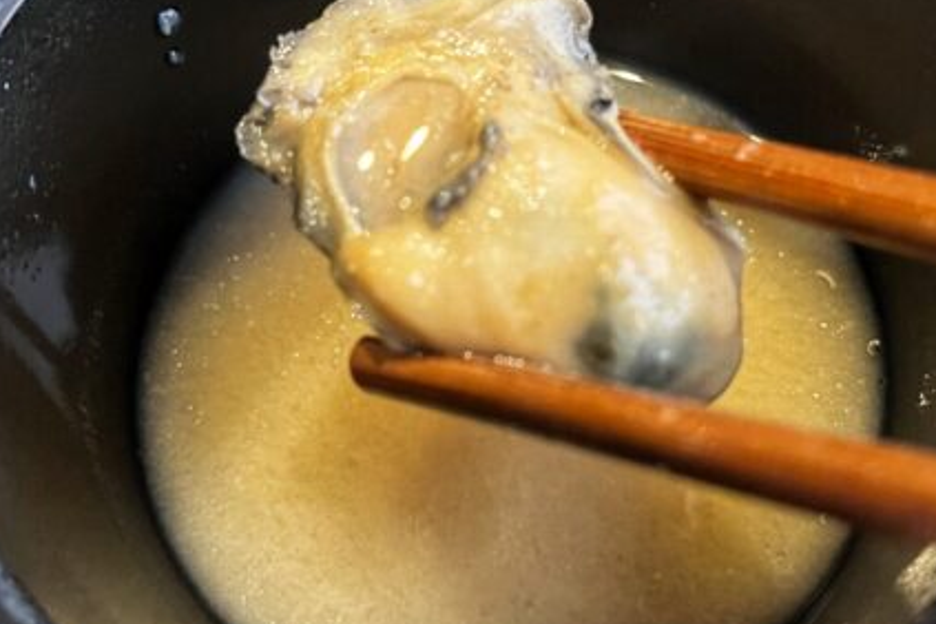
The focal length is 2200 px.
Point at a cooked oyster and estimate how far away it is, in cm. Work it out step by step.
Pixel: (492, 184)
Edges: (293, 34), (731, 370)
Apparent size = sqrt((731 - 293)**2 + (370 - 34)**2) = 552 px
Physical size ~ 4.7 cm
Distance = focal length * physical size / apparent size = 2200 * 4.7 / 552 = 18.7 cm
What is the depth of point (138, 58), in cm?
22.0
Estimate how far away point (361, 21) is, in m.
0.207
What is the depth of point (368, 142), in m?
0.194
